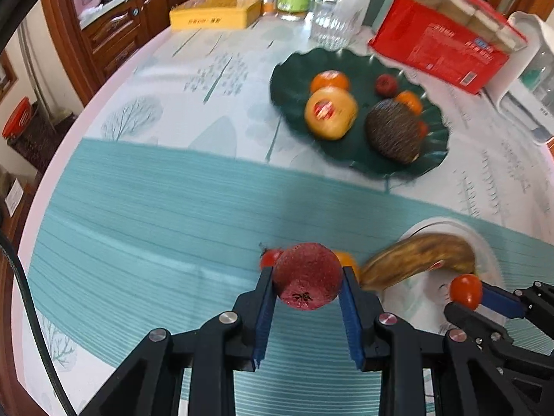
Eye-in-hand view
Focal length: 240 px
Prompt: Which one is deeper in the image, the dark red fruit seen at 308,272 or the red tomato seen at 465,287? Reply in plain English.
Response: Between the red tomato seen at 465,287 and the dark red fruit seen at 308,272, the greater distance from the camera belongs to the red tomato.

